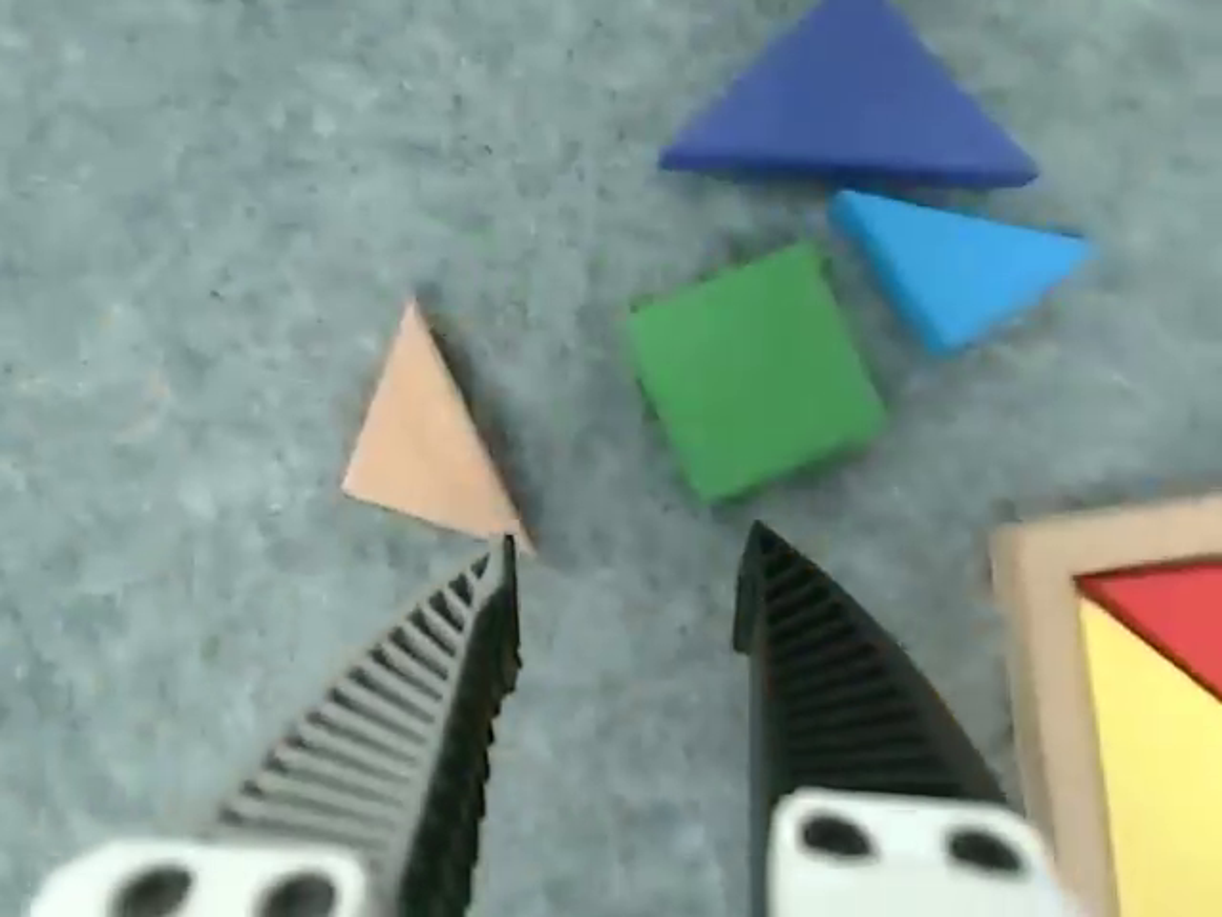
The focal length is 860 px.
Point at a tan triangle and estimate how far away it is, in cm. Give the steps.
Location: (422, 449)
Edge pixels: (342, 485), (471, 423)
Size in the image = √((471 - 342)² + (485 - 423)²) = 143 px
True size ≈ 2.4 cm
Distance from the camera = focal length · true size / size in the image = 860 · 2.4 / 143 = 14.4 cm
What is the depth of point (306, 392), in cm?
15.2
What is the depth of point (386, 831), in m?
0.076
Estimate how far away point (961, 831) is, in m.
0.075
